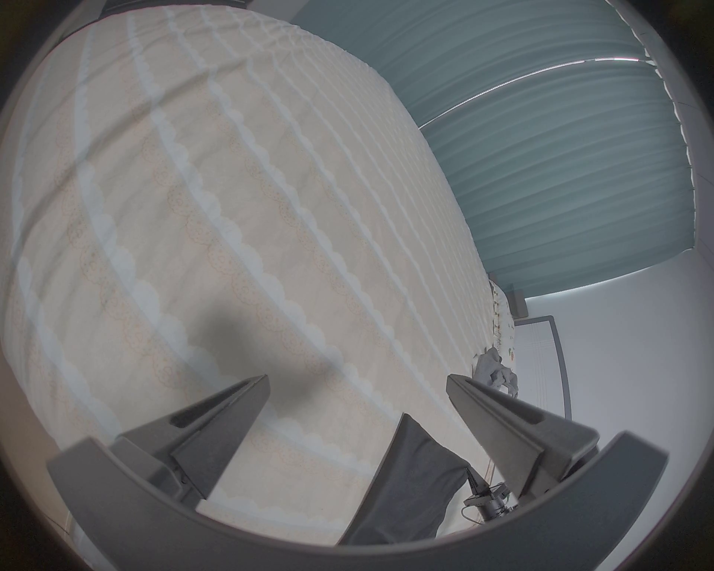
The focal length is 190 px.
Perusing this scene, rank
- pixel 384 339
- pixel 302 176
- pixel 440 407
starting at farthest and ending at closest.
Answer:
1. pixel 440 407
2. pixel 384 339
3. pixel 302 176

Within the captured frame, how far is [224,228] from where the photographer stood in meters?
0.128

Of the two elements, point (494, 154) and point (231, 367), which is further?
point (494, 154)

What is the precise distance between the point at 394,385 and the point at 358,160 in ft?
1.141

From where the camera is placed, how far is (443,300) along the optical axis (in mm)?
422

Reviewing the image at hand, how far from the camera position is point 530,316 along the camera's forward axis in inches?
49.86

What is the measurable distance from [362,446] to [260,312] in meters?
0.180

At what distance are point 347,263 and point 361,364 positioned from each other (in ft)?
0.373

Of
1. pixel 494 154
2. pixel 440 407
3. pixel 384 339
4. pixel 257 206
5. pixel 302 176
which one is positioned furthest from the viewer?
pixel 494 154

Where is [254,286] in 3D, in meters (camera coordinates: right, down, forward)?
(-0.079, 0.001, 0.139)

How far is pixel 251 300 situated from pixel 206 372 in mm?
61

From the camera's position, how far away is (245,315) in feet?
0.425

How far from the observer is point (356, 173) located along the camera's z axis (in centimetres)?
27.4

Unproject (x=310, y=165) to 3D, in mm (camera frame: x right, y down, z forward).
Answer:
(-56, -145, 207)

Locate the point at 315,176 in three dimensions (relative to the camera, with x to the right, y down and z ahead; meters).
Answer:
(-0.048, -0.130, 0.210)

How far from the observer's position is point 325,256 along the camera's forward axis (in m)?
0.197

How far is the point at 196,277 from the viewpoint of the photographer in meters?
0.109

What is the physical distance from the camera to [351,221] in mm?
239

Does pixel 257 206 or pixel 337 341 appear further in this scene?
pixel 337 341

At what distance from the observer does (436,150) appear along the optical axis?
3.831 feet

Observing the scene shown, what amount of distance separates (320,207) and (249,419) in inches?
7.95

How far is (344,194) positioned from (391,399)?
274mm

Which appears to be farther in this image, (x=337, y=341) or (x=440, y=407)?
(x=440, y=407)
